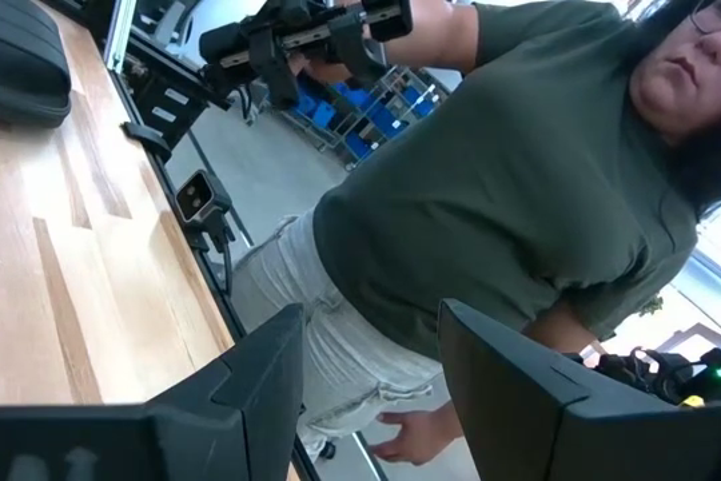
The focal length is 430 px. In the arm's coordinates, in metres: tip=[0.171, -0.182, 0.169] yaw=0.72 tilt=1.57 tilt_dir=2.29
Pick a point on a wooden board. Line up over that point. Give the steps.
Wooden board: pixel (56, 307)
Spot straight below the gripper: below the image
Offset right in the image ≈ -0.079 m
Offset up in the image ≈ 0.129 m
Image right, in the arm's axes = (cos(yaw), sin(yaw)) = (cos(0.72), sin(0.72)) = (0.752, 0.659)
Image up, in the arm's axes = (-sin(yaw), cos(yaw)) = (-0.659, 0.752)
Move = offset right * image right + offset up * image up = -0.079 * (0.752, 0.659) + 0.129 * (-0.659, 0.752) = (-0.144, 0.045) m
Target = tip + move = (0.171, -0.182) + (-0.144, 0.045) = (0.027, -0.137) m
Distance to move = sqrt((-0.144)^2 + 0.045^2) = 0.151 m
Lined up before moving (within 0.02 m)? 0.151 >= 0.02, so no
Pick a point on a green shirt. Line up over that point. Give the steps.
Green shirt: pixel (510, 211)
Spot straight below the gripper: below the image
Offset right in the image ≈ 0.181 m
Offset up in the image ≈ 0.357 m
Image right, in the arm's axes = (cos(yaw), sin(yaw)) = (cos(0.72), sin(0.72)) = (0.752, 0.659)
Image up, in the arm's axes = (-sin(yaw), cos(yaw)) = (-0.659, 0.752)
Move = offset right * image right + offset up * image up = 0.181 * (0.752, 0.659) + 0.357 * (-0.659, 0.752) = (-0.099, 0.388) m
Target = tip + move = (0.171, -0.182) + (-0.099, 0.388) = (0.072, 0.206) m
Distance to move = sqrt((-0.099)^2 + 0.388^2) = 0.400 m
Lined up before moving (within 0.02 m)? 0.400 >= 0.02, so no
